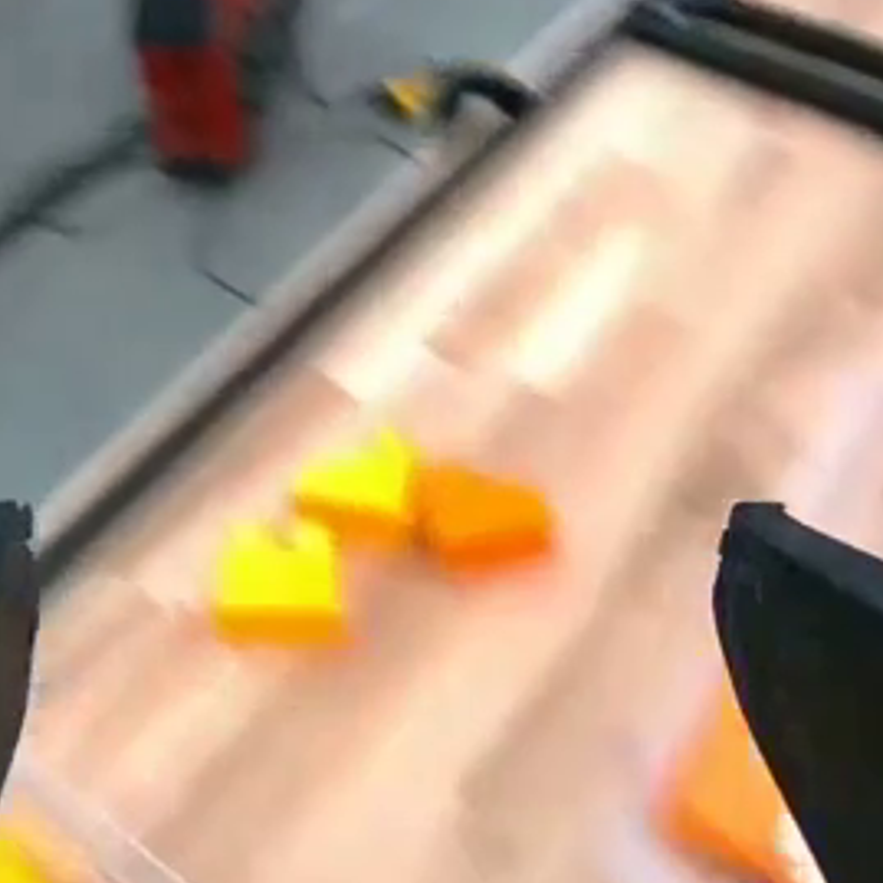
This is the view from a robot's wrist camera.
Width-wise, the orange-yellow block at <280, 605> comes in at 6.3cm.
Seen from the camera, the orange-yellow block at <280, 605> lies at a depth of 52.8cm.
